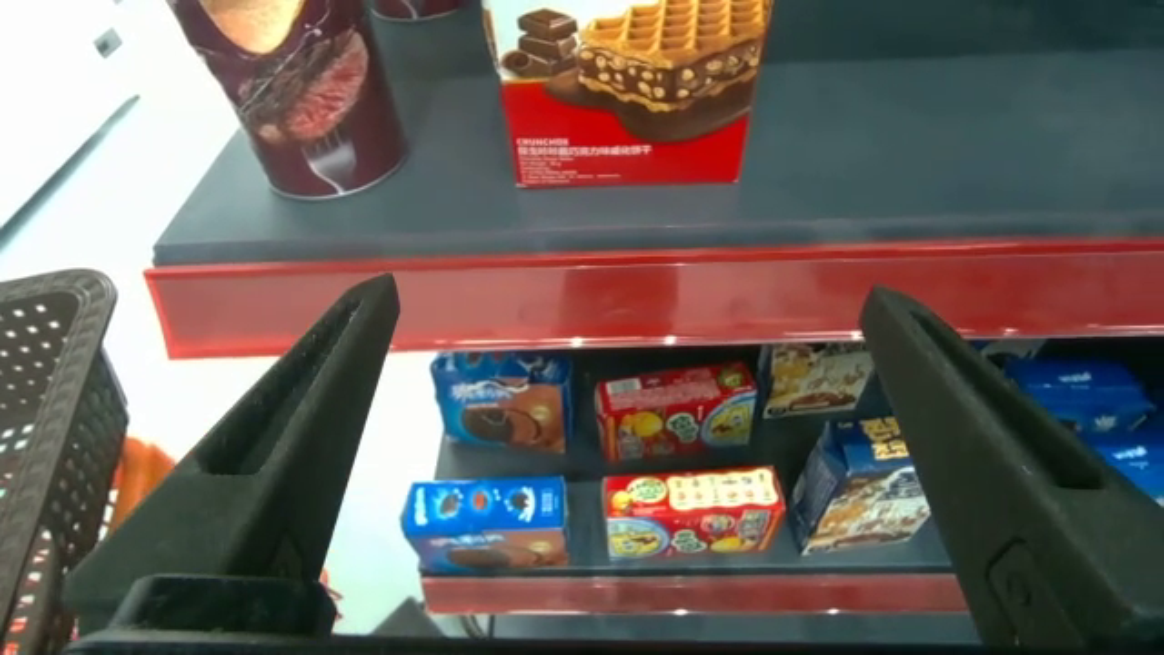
### What does the orange cake box seen at (701, 510) measure lengthwise? Use millimeters.
150

### Between the shelf board seen at (955, 155) and the orange cake box seen at (701, 510), what's closest to the camera?
shelf board

